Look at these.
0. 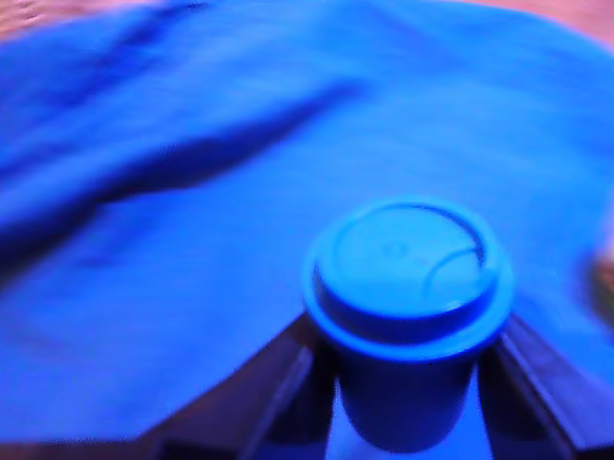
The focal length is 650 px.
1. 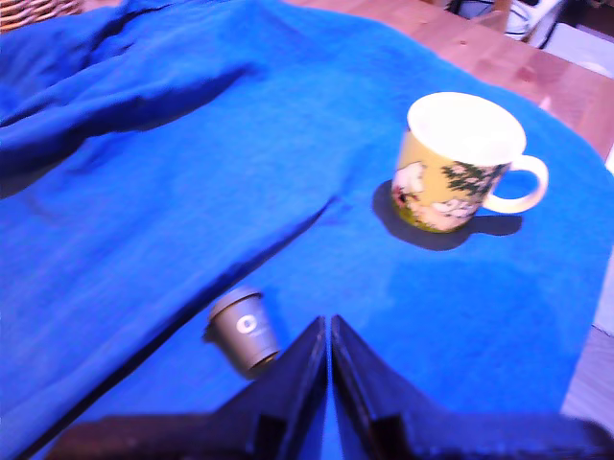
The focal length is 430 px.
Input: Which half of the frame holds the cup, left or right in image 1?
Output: right
